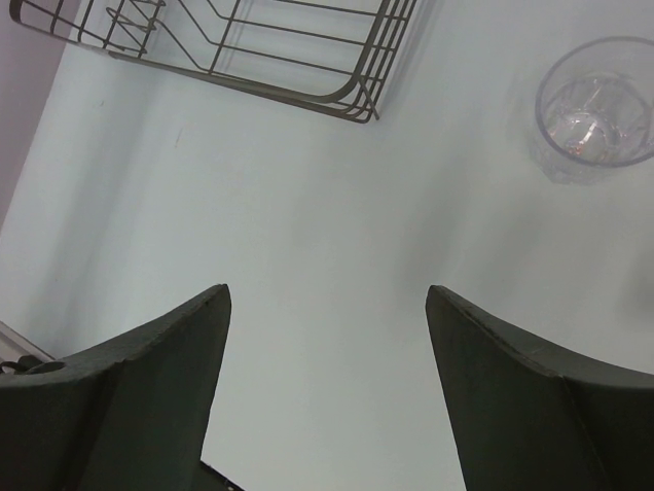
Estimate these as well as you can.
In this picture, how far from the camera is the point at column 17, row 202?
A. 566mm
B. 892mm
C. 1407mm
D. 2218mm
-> A
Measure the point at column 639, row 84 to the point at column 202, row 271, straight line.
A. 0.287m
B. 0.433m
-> B
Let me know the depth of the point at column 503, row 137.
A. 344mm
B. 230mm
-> A
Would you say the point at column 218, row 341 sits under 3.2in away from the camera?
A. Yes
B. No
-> B
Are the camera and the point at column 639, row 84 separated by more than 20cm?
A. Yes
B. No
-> A
